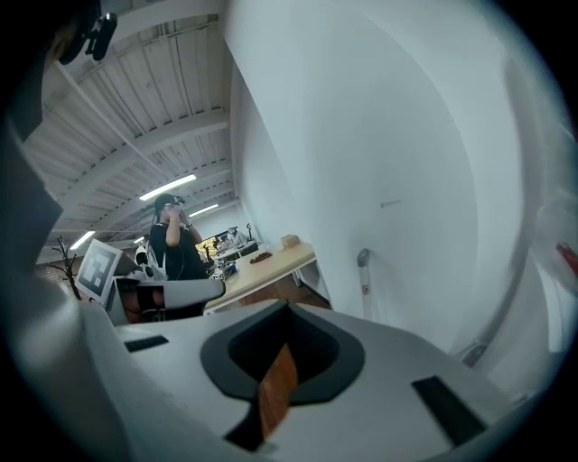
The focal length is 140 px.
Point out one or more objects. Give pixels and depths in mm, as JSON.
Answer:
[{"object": "broom", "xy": [363, 270], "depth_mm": 312}]

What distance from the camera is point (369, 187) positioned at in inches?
9.76

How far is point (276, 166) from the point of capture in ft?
3.934

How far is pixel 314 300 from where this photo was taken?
1.581 metres

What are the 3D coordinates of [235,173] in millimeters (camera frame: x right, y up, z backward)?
(-1409, 1489, -3272)

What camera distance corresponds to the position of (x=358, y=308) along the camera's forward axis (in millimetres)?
436

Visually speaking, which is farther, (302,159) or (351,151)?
(302,159)

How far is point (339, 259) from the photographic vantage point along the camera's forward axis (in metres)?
0.447

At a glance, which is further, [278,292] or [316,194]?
[278,292]

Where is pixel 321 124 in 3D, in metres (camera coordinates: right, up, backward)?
(0.078, 0.261, -0.279)

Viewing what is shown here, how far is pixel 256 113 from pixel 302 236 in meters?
1.356

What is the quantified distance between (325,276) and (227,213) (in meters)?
5.698

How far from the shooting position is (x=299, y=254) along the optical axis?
3.478 ft

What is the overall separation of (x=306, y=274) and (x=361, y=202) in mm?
1509

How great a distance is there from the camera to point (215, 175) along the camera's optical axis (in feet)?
10.735

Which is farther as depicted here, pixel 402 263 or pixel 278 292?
pixel 278 292

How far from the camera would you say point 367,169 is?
0.236 meters

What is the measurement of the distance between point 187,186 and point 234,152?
2.439 m
